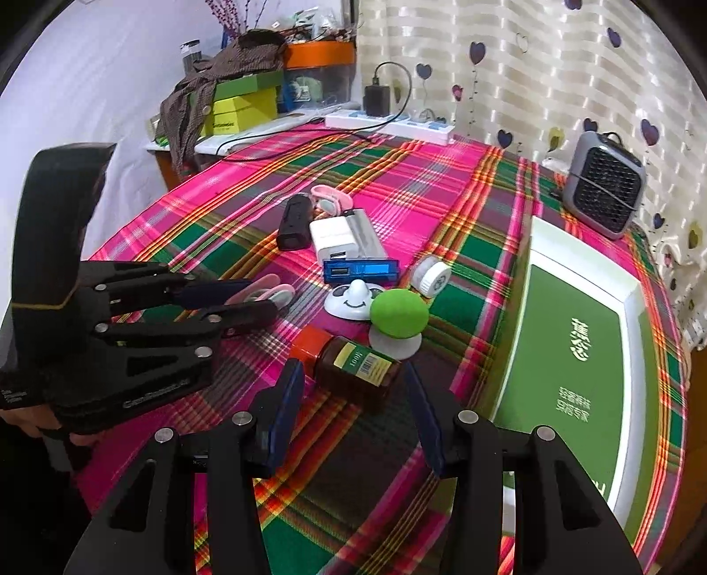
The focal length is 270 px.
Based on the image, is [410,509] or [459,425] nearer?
[459,425]

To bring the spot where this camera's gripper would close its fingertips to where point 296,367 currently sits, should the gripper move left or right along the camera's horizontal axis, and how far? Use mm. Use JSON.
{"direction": "left", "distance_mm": 24}

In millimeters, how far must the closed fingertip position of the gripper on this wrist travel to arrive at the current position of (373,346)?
42

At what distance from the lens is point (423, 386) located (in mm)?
94

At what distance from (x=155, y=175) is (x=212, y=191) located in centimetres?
92.2

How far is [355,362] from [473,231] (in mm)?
190

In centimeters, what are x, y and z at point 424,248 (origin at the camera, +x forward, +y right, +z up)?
(22.8, 6.3, 4.2)

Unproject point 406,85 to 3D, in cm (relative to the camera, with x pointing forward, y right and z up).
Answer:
(54.0, 14.2, 55.0)

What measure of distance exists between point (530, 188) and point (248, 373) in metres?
0.426

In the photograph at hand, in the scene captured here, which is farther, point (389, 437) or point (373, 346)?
point (373, 346)

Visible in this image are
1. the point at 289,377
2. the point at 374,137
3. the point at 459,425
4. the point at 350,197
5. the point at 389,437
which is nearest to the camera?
the point at 459,425

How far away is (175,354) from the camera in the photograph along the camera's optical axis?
0.316ft

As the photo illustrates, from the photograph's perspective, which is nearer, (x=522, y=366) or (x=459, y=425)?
(x=459, y=425)

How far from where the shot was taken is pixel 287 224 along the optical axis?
22.5 cm

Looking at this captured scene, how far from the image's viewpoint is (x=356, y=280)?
0.170 metres

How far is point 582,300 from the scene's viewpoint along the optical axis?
18.1 cm

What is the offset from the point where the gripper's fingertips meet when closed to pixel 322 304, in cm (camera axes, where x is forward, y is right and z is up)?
(6.3, -2.2, 3.1)

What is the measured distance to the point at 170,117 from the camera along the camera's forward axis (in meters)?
0.477

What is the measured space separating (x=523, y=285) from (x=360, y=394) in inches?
4.90

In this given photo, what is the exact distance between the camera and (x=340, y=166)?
338 mm

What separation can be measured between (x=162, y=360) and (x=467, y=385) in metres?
0.164

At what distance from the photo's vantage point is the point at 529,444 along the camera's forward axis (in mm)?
63

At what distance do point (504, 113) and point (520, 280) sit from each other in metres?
0.552

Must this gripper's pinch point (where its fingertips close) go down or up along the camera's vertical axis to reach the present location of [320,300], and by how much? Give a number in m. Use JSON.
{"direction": "up", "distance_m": 0.034}

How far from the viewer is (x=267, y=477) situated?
6.3cm

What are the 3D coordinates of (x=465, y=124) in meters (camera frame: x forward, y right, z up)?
(0.541, 0.288, 0.435)

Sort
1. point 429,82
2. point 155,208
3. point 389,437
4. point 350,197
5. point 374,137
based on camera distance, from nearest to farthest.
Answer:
point 389,437, point 350,197, point 155,208, point 374,137, point 429,82
